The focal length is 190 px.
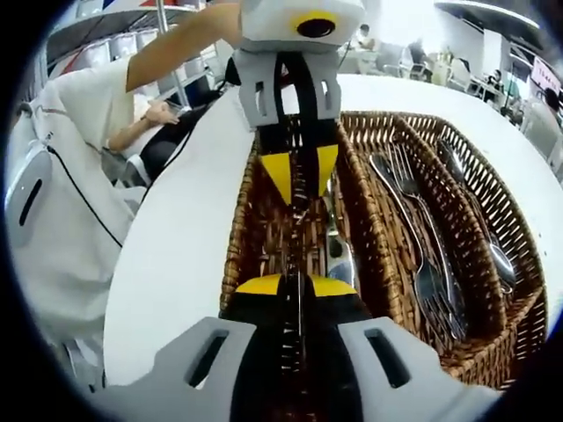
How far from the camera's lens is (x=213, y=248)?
0.157m

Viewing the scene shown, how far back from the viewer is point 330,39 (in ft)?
0.299

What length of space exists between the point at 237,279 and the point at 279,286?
2.3 centimetres

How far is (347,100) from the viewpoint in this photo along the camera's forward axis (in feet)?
1.160

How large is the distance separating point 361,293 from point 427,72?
3.989m

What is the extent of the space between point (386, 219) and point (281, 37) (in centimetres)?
16.2

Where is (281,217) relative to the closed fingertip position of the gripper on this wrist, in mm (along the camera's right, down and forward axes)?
(-20, -37, 36)

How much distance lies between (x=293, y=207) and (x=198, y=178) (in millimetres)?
147

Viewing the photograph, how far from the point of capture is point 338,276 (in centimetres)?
11.9

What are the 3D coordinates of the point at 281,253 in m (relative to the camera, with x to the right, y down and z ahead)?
(-0.008, 0.044, 0.140)

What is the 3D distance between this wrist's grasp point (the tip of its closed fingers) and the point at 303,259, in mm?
10

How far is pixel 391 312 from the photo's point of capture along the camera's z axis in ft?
0.222

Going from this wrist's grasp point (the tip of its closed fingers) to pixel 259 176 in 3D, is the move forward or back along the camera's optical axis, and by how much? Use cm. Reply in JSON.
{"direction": "forward", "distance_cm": 3.2}

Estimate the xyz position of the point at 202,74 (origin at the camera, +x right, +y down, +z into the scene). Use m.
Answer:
(-1.307, -1.812, 2.097)

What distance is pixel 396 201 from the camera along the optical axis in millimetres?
155

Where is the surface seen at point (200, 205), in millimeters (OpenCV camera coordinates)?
(-105, 10, 197)

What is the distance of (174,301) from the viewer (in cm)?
12.1

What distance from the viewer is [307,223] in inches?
6.11

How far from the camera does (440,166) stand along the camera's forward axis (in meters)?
0.125

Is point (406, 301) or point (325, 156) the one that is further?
point (325, 156)

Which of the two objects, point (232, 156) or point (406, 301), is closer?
point (406, 301)

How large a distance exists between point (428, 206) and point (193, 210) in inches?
9.72

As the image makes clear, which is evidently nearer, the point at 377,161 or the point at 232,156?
the point at 377,161

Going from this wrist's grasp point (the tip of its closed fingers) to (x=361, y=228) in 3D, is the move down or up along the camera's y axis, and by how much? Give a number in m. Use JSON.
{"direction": "up", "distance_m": 0.033}

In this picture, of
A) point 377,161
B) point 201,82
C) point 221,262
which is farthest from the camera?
point 201,82

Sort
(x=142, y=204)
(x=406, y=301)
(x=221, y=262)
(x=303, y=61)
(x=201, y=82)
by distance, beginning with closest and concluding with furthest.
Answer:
(x=406, y=301) < (x=303, y=61) < (x=221, y=262) < (x=142, y=204) < (x=201, y=82)

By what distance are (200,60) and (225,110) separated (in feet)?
8.762
